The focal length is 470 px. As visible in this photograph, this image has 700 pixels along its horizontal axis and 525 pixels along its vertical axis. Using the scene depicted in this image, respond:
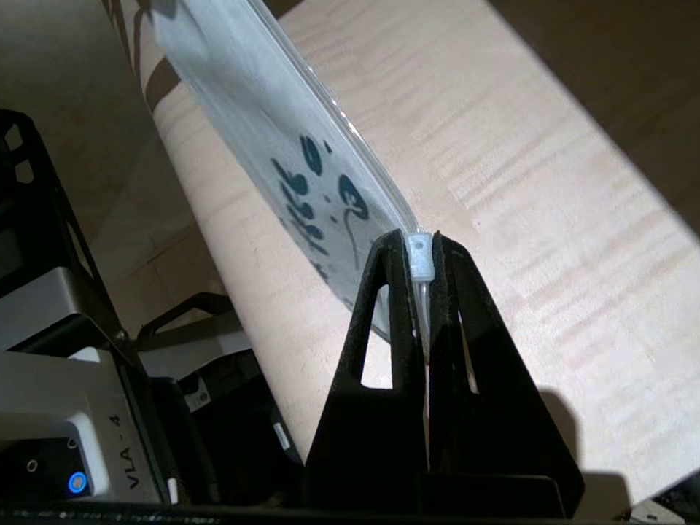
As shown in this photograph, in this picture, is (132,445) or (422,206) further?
(132,445)

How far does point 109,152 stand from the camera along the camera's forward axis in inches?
53.00

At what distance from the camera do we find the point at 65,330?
43.2 cm

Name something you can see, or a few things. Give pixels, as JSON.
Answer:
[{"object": "bag", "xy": [289, 131]}]

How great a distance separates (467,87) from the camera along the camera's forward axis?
247mm

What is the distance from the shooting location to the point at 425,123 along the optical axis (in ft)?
0.81

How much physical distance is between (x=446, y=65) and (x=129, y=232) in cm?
116.8

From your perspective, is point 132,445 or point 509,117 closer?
point 509,117

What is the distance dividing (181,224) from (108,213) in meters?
0.24

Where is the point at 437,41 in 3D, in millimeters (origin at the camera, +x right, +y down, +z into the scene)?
(49, -124, 260)

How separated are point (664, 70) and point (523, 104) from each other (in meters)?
0.07

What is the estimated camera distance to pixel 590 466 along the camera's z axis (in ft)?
0.60

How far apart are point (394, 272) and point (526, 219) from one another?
0.448 feet

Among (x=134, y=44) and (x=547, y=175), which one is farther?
(x=134, y=44)

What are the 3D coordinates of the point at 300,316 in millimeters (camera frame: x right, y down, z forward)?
(-24, 26, 232)

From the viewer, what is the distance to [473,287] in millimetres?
98

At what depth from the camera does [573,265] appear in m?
0.21

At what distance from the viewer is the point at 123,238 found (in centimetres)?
124.3
